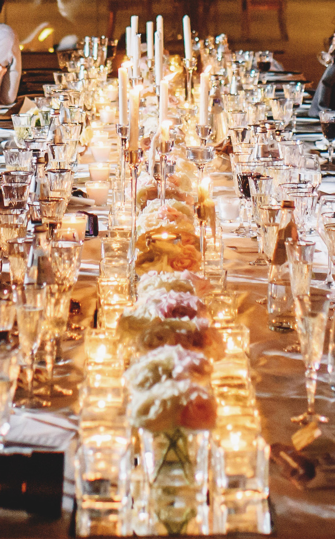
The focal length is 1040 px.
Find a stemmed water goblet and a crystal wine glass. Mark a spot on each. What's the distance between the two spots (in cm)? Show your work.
Stemmed water goblet: at (311, 345), depth: about 169.1 cm
Crystal wine glass: at (29, 332), depth: about 170.0 cm
Difference in the image plane: about 45.8 cm
Depth difference = 170.0 - 169.1 = 0.9 cm
Distance = sqrt(difference in the image plane^2 + depth difference^2) = sqrt(45.8^2 + 0.9^2) = 45.8 cm
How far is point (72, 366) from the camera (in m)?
1.964
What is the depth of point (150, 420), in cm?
144.6
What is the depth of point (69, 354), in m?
2.019
